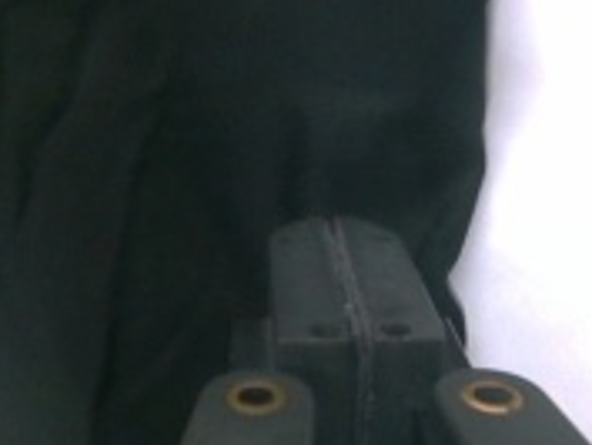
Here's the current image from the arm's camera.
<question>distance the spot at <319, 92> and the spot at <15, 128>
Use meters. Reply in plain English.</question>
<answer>That's roughly 0.068 m.</answer>
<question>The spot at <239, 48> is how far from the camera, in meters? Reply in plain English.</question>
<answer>Roughly 0.154 m from the viewpoint.</answer>
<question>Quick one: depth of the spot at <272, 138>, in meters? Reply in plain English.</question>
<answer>That's 0.144 m.</answer>
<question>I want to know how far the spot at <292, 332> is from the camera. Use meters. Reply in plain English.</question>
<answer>The depth is 0.079 m.</answer>
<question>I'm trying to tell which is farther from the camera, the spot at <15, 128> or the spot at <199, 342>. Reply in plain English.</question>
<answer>The spot at <15, 128> is further away.</answer>
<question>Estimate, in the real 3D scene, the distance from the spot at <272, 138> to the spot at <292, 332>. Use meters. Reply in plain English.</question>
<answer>roughly 0.072 m</answer>
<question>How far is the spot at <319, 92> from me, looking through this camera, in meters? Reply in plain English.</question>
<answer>It's 0.146 m away.</answer>
